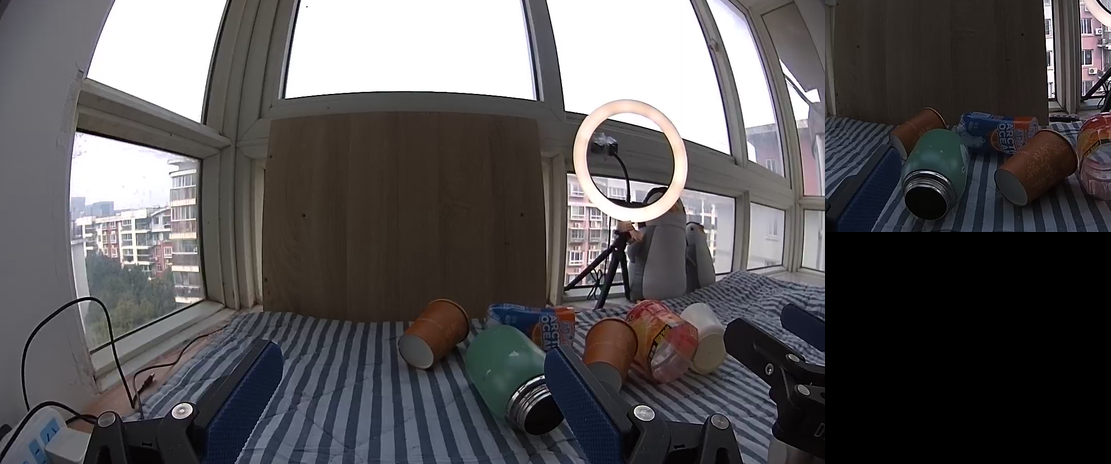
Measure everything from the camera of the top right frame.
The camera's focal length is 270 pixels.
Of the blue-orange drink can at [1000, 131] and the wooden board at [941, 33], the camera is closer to the blue-orange drink can.
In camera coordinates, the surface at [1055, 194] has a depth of 0.31 m.
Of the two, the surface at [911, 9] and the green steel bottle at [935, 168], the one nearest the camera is the green steel bottle at [935, 168].
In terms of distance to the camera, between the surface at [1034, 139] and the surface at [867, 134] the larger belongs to the surface at [867, 134].
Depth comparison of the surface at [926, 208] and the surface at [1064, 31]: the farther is the surface at [1064, 31].
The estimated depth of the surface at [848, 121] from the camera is 0.62 m.
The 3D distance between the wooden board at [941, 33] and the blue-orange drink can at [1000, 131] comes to 0.30 m.
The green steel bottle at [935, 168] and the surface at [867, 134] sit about 0.33 m from each other.
